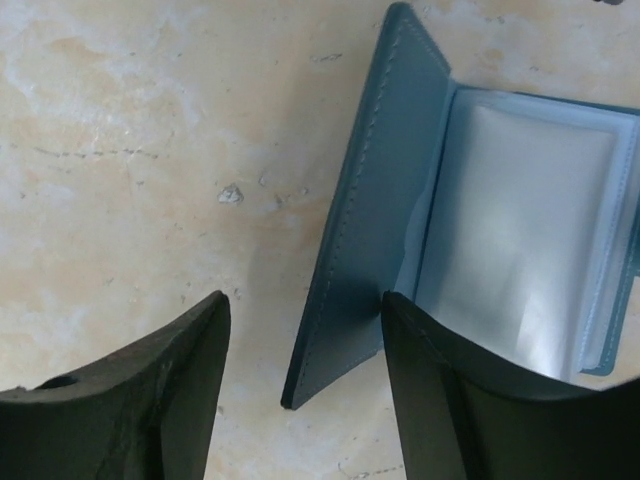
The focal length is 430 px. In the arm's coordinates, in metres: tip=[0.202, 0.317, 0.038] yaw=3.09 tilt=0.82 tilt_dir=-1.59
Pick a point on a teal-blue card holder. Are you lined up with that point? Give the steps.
Teal-blue card holder: at (376, 220)
Where the gripper would land if lowered vertically: (307, 302)
Offset right in the picture ≈ 0.021 m
Offset up in the picture ≈ 0.028 m
Picture right, in the arm's axes = (cos(yaw), sin(yaw)) = (cos(3.09), sin(3.09)) = (-0.999, 0.052)
Picture up, in the arm's axes = (-sin(yaw), cos(yaw)) = (-0.052, -0.999)
Move = offset right · picture right + offset up · picture up = 0.021 · (-0.999, 0.052) + 0.028 · (-0.052, -0.999) = (-0.022, -0.027) m
Target = tip + move = (0.202, 0.317) + (-0.022, -0.027) = (0.180, 0.290) m
Length of the move = √((-0.022)² + (-0.027)²) = 0.035 m
Lined up (within 0.02 m)? 0.035 ≥ 0.02, so no
